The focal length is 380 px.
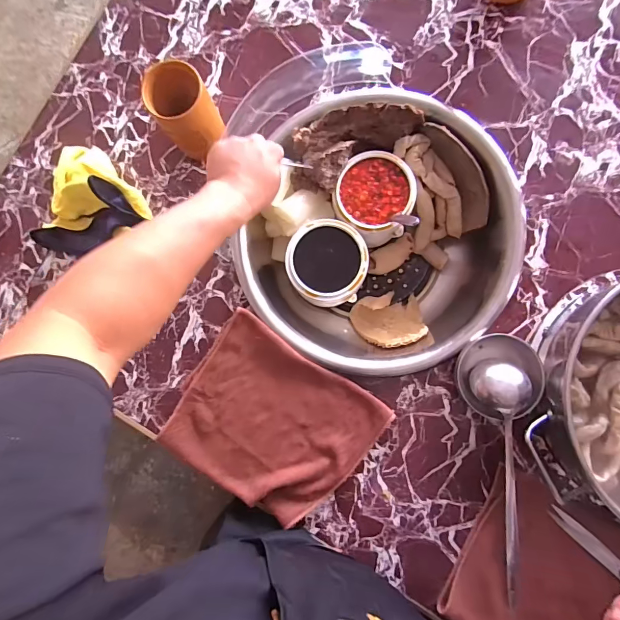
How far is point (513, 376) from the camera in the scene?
1.724 ft

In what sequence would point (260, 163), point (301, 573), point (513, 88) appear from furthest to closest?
point (513, 88) → point (260, 163) → point (301, 573)

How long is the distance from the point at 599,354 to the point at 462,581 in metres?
0.37

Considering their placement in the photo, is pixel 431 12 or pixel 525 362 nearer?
pixel 525 362

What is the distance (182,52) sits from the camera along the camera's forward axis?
2.126 feet

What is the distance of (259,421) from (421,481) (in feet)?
0.85

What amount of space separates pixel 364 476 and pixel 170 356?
1.157ft

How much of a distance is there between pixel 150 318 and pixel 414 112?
18.58 inches

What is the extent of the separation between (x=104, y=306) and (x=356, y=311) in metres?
0.46

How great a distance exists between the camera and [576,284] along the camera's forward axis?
570mm

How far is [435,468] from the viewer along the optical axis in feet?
1.88

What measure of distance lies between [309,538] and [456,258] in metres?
0.51

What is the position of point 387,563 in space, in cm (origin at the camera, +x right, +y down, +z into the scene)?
(11.4, 37.3, 56.5)

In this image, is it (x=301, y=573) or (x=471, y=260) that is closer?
(x=301, y=573)

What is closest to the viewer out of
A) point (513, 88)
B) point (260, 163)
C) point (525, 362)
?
point (260, 163)

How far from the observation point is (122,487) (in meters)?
1.43

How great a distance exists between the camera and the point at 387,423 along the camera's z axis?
1.863 ft

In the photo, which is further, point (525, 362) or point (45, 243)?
point (45, 243)

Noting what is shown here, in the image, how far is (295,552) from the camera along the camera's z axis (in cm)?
33.7

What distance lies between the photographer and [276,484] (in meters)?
0.57

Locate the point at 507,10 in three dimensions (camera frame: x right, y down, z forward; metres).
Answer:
(0.316, -0.478, 0.613)

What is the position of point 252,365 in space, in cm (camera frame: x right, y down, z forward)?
(-8.9, 8.6, 59.5)

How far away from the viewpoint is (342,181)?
0.60 m
